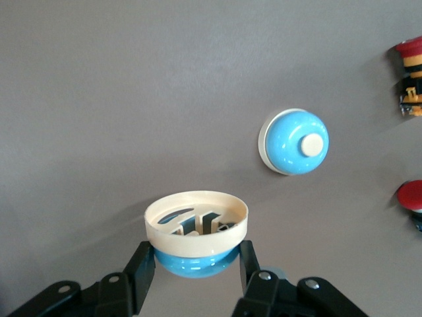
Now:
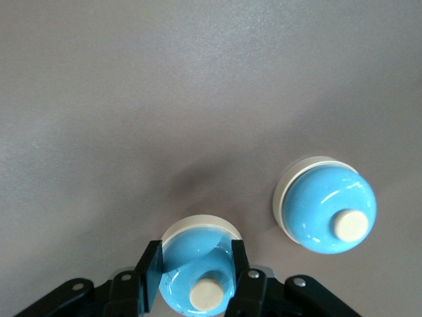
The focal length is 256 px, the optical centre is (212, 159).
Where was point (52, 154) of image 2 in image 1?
[106, 72]
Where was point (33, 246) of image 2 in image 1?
[73, 142]
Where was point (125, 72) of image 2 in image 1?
[171, 24]
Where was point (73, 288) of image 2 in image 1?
on the gripper
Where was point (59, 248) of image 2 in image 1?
[93, 148]
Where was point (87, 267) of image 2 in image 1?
[112, 168]
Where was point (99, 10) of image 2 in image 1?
out of view
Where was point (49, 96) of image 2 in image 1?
[114, 29]
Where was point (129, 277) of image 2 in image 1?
on the gripper
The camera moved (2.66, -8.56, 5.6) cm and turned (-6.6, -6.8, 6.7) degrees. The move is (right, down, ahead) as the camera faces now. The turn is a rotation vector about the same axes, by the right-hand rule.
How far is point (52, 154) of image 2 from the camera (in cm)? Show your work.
Match in image 1: (106, 72)
Lens distortion: small
With the camera's turn undone = (106, 72) rotated by (6.6, 6.8, -6.7) degrees = (125, 54)
Disparity in y = 54 - 154 = -100 px
Pixels from centre = 54 - 159 = -105 px
Depth = (focal length × move down - pixels from centre × move ahead) / disparity = (256 × (-8.56) - (-105) × 5.6) / (-100) = (-2191.36 - (-588)) / (-100) = -1603.36 / (-100) = 16.0 cm
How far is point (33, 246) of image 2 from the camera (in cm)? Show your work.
Match in image 1: (73, 142)
Lens distortion: small
With the camera's turn undone = (73, 142) rotated by (6.6, 6.8, -6.7) degrees = (106, 128)
Disparity in y = 128 - 246 = -118 px
Pixels from centre = 128 - 159 = -31 px
Depth = (focal length × move down - pixels from centre × move ahead) / disparity = (256 × (-8.56) - (-31) × 5.6) / (-118) = (-2191.36 - (-173.6)) / (-118) = -2017.76 / (-118) = 17.1 cm
